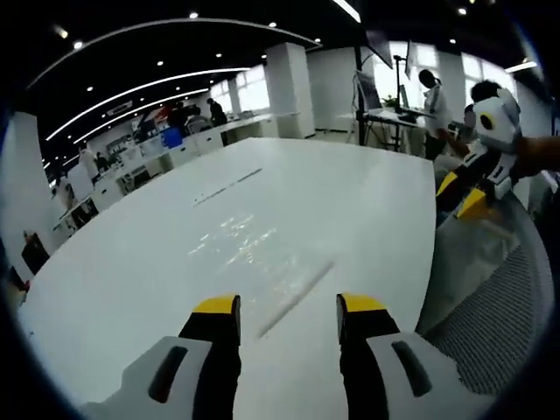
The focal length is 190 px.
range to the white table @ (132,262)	32 centimeters
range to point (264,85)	463 centimeters
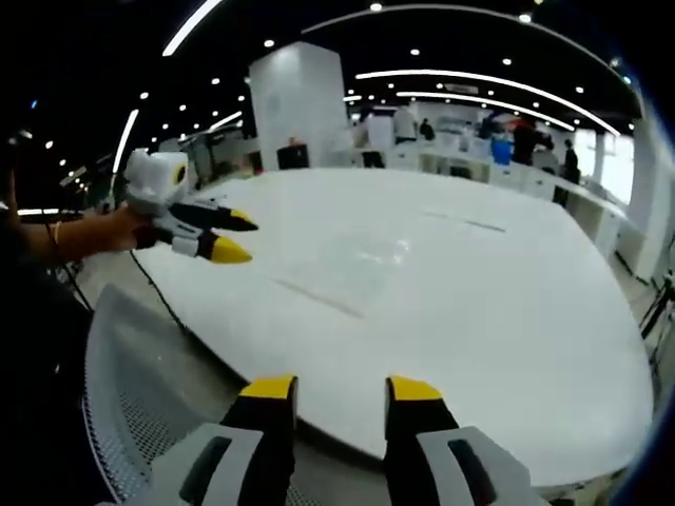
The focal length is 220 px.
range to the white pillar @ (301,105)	215 centimeters
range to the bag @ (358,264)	41 centimeters
